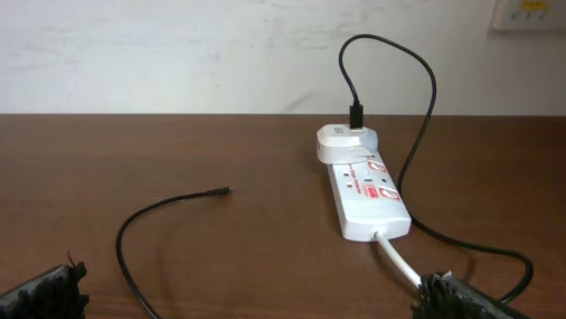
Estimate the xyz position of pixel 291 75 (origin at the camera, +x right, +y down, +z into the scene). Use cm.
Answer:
(1.3, -13.6, 58.9)

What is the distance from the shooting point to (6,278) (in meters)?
0.30

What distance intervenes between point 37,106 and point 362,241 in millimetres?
597

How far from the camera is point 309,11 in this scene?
1.775ft

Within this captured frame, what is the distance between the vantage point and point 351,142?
0.43 meters

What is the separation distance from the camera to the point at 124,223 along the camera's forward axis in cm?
36.7

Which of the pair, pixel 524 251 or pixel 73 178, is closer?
pixel 524 251

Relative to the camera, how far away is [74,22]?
21.26 inches

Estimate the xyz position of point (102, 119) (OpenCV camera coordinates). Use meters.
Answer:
(-0.307, -0.068, 0.593)

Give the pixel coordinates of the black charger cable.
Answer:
[123, 266]

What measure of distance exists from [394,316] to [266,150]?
11.03 inches

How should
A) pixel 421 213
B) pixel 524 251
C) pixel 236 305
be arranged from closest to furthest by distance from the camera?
pixel 236 305 < pixel 524 251 < pixel 421 213

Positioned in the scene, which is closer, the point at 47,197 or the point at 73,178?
the point at 47,197

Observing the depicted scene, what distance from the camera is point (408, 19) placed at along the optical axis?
548 millimetres

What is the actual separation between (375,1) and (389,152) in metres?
0.22

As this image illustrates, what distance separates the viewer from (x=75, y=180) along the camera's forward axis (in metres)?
0.43

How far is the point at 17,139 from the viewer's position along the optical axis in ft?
1.73

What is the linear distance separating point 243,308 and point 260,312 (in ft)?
0.04

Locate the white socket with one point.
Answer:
(364, 187)

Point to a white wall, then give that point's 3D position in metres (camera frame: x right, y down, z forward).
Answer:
(123, 30), at (-0.251, -0.203, 0.548)
